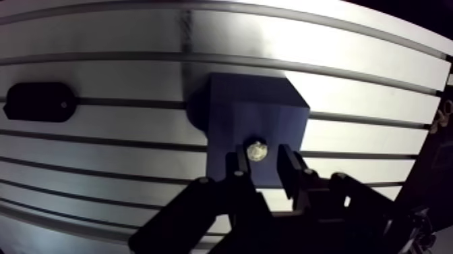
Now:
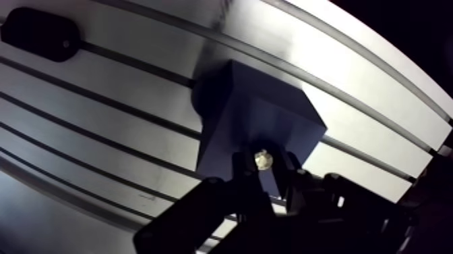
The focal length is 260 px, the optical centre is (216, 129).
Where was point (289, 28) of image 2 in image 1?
[252, 26]
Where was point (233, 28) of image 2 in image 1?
[201, 45]
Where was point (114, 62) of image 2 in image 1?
[110, 107]
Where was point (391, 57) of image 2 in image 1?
[362, 18]
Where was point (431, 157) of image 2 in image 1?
[439, 98]
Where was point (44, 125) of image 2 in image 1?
[69, 178]
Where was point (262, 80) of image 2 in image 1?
[241, 84]
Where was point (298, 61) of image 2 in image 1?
[273, 53]
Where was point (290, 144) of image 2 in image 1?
[281, 133]
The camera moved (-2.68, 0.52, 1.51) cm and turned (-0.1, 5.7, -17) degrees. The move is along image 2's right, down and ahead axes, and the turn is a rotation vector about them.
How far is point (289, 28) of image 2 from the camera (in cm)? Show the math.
Same point in image 1: (252, 26)
Lens distortion: too large to triangulate
Estimated depth ≈ 20.7 cm
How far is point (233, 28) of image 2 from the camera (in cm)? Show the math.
Same point in image 1: (201, 45)
Lens distortion: too large to triangulate
Estimated depth ≈ 21.0 cm
